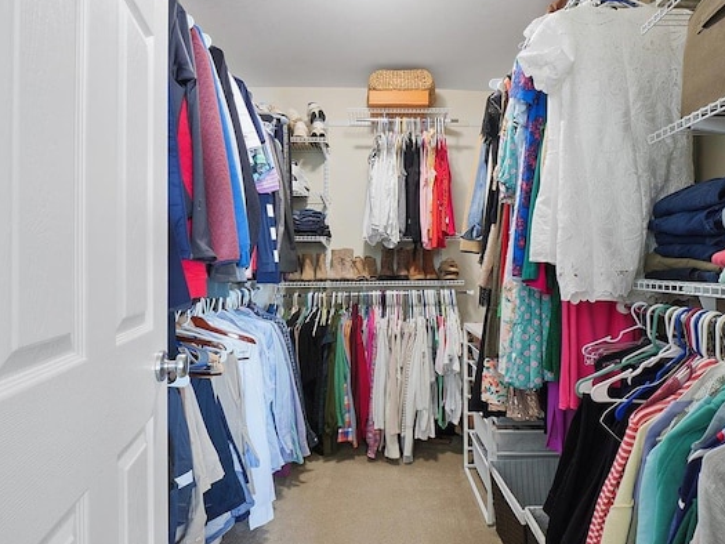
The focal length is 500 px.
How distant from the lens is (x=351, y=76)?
343cm

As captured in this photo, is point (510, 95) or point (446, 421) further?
point (446, 421)

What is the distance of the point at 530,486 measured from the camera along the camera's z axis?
82.7 inches

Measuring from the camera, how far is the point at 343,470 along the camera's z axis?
293cm

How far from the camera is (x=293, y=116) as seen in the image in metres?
3.35

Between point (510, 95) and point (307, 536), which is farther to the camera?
point (307, 536)

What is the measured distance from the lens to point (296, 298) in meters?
3.42

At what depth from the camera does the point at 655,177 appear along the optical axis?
1.41m

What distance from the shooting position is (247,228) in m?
1.54

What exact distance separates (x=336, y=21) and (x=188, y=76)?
5.34 ft

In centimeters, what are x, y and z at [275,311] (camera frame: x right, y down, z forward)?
(-53, 24, 309)

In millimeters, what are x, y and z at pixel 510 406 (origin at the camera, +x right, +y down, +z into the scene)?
(548, 499, 1837)

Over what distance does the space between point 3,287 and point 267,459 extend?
1802 millimetres

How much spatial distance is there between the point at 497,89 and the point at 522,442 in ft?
4.91

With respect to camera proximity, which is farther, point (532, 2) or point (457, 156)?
point (457, 156)

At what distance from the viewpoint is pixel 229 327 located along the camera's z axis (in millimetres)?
2192

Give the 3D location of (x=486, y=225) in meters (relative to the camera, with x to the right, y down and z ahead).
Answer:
(0.52, -0.19, 2.07)

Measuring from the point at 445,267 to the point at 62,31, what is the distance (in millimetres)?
2978

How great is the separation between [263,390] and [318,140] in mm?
1834

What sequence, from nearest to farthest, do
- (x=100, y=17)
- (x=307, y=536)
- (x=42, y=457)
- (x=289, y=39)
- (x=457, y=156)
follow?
(x=42, y=457) → (x=100, y=17) → (x=307, y=536) → (x=289, y=39) → (x=457, y=156)

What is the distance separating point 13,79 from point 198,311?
1.78 metres

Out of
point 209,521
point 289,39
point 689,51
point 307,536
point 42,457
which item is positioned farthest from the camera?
point 289,39

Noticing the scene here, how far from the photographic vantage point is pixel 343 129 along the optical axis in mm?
3611
